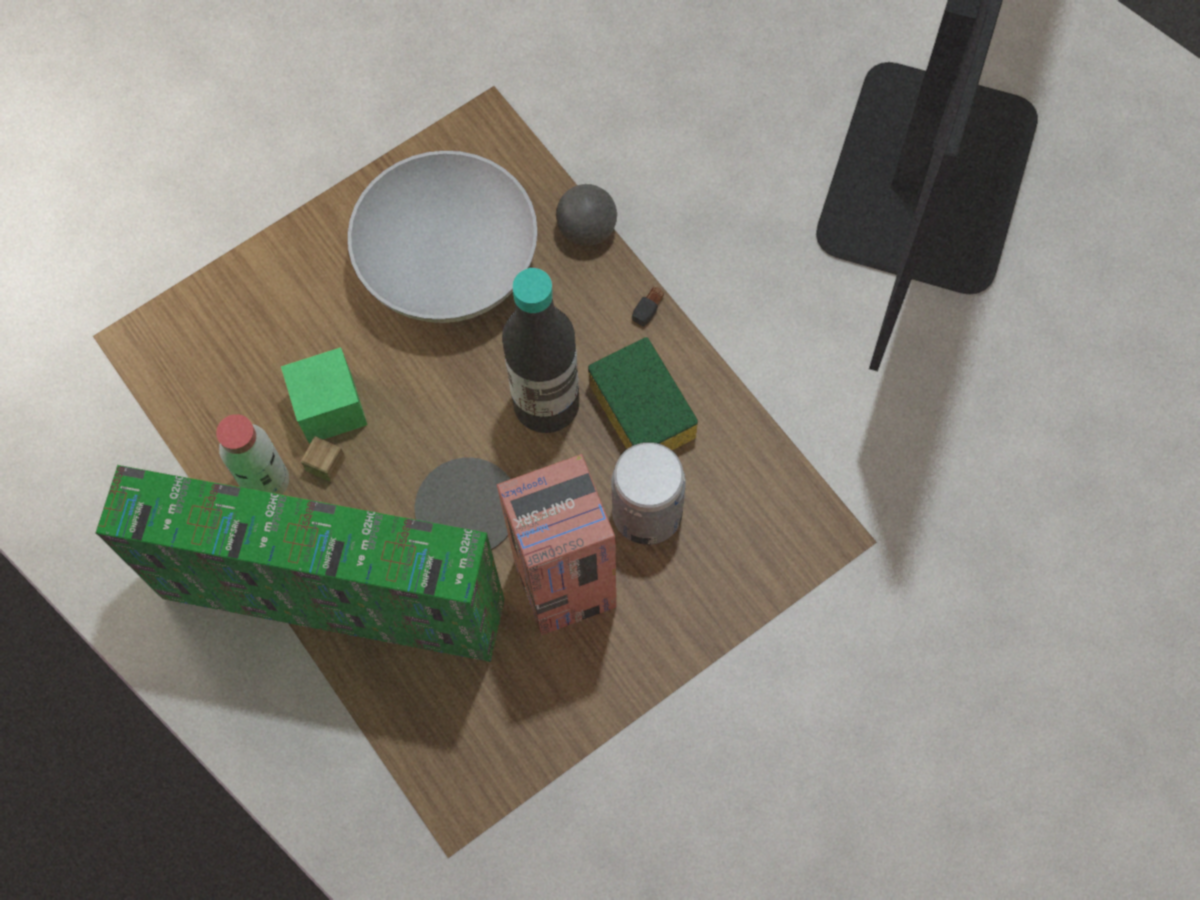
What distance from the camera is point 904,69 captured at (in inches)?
60.37

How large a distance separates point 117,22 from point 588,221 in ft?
1.767

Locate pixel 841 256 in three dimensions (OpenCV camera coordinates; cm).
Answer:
(22.3, -17.9, 146.5)

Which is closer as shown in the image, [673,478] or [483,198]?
[673,478]

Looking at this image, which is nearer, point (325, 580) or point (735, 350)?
point (325, 580)

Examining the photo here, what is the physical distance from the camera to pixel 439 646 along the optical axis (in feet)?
4.337

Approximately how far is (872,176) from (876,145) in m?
0.034

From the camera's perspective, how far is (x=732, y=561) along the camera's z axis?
4.490ft

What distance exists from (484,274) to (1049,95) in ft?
1.883

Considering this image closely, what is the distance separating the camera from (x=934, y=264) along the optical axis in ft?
4.783

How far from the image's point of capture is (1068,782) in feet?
4.259

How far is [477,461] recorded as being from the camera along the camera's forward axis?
140.1cm

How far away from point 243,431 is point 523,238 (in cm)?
32.5

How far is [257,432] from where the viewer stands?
4.307ft

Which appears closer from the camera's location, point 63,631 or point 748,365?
point 748,365

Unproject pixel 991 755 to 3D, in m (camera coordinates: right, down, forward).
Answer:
(0.323, 0.252, 1.307)

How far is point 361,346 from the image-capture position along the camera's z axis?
1447 mm
